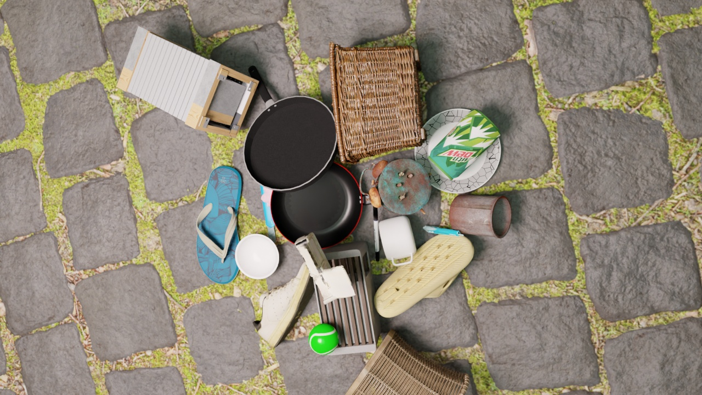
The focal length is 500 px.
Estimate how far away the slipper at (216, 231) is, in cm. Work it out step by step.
Edges: (223, 165), (218, 284)
True span parallel to the image plane ~ 29.0 cm
Apparent span = sqrt((223 - 218)**2 + (284 - 165)**2) = 119 px
Depth = focal length * true span / apparent span = 500 * 29.0 / 119 = 121.8 cm
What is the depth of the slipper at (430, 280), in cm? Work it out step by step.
Edges: (380, 316), (466, 236)
True span parallel to the image plane ~ 26.5 cm
Apparent span = sqrt((466 - 380)**2 + (316 - 236)**2) = 117 px
Depth = focal length * true span / apparent span = 500 * 26.5 / 117 = 113.2 cm
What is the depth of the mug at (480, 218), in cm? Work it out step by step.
Edges: (448, 215), (511, 215)
True span parallel to the image plane ~ 13.7 cm
Apparent span = 511 - 448 = 63 px
Depth = focal length * true span / apparent span = 500 * 13.7 / 63 = 108.7 cm
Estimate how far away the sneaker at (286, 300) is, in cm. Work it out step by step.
Edges: (305, 264), (259, 336)
True span parallel to the image plane ~ 20.4 cm
Apparent span = sqrt((305 - 259)**2 + (336 - 264)**2) = 85 px
Depth = focal length * true span / apparent span = 500 * 20.4 / 85 = 120.0 cm
